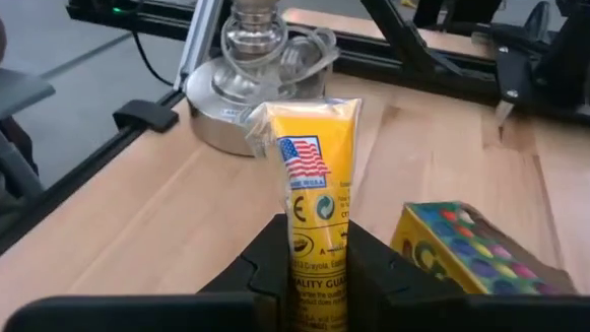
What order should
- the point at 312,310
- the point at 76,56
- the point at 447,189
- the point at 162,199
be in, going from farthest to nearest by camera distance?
the point at 76,56
the point at 447,189
the point at 162,199
the point at 312,310

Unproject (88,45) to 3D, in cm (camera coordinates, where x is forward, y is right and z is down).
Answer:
(194.7, -125.3, -73.4)

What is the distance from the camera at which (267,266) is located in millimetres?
69

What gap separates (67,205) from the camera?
9.10 inches

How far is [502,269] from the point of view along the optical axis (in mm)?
95

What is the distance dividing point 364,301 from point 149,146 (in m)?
0.255

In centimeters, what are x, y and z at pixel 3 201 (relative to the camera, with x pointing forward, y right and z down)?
(47.6, -44.1, 5.4)

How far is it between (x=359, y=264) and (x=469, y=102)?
346 millimetres

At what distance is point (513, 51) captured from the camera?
1.297 feet

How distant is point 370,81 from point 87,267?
1.071ft

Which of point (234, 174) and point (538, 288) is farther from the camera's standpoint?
point (234, 174)

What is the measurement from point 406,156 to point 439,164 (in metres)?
0.027

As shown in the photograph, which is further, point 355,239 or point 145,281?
point 145,281

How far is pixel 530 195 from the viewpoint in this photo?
0.861 feet

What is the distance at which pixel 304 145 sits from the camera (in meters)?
0.082

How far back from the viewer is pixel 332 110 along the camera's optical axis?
8.7 cm

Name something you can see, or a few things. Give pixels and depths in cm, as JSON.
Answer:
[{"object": "multicoloured packet", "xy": [467, 253], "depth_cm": 10.0}]

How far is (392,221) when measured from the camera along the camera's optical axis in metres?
0.237
